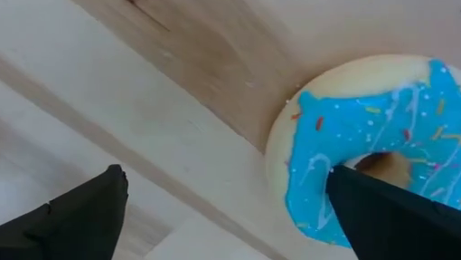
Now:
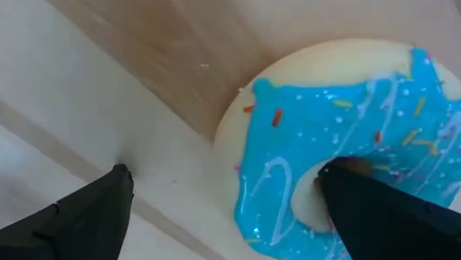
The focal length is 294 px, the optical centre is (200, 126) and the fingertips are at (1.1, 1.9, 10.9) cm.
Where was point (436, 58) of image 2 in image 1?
[453, 65]
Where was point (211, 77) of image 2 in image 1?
[257, 93]
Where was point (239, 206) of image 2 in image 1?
[288, 193]
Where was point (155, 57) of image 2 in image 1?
[211, 81]
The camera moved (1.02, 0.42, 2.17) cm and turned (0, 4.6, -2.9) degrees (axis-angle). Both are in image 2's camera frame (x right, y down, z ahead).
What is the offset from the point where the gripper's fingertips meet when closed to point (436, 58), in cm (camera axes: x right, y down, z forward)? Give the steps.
Same point in image 1: (453, 65)
Lens distortion: small
Corrected for the turn = (453, 65) rotated by (0, -4.6, 2.9) degrees = (417, 80)
Shift in y = 80 - 58 = 22 px
Pixels from centre = 80 - 126 = -46 px
Depth = (focal length * move down - pixels from centre * move ahead) / shift = (294 * 0.42 - (-46) * 2.17) / 22 = (123.48 - (-99.82)) / 22 = 223.3 / 22 = 10.2 cm
Right of the camera = (x - centre x) * depth / focal length = (436 - 200) * 10.2 / 294 = 8.2 cm
Down from the camera = (y - centre y) * depth / focal length = (58 - 126) * 10.2 / 294 = -2.4 cm
Offset = (right, down, depth) - fingertips = (8.2, -2.4, 10.2) - (1.1, 1.9, 10.9) = (7.1, -4.3, -0.7) cm
Would the fingertips close on that exact spot? no
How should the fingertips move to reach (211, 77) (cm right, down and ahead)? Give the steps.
Same point in image 1: (257, 93)
Lens distortion: small
Corrected for the turn = (257, 93) rotated by (0, -4.6, 2.9) degrees = (234, 96)
Shift in x = 234 - 211 = 23 px
Pixels from centre = 234 - 200 = 34 px
Depth = (focal length * move right - pixels from centre * move ahead) / shift = (294 * 1.02 - 34 * 2.17) / 23 = (299.88 - 73.78) / 23 = 226.1 / 23 = 9.8 cm
Right of the camera = (x - centre x) * depth / focal length = (211 - 200) * 9.8 / 294 = 0.4 cm
Down from the camera = (y - centre y) * depth / focal length = (77 - 126) * 9.8 / 294 = -1.6 cm
Offset = (right, down, depth) - fingertips = (0.4, -1.6, 9.8) - (1.1, 1.9, 10.9) = (-0.7, -3.5, -1.1) cm
Would the fingertips close on that exact spot? no
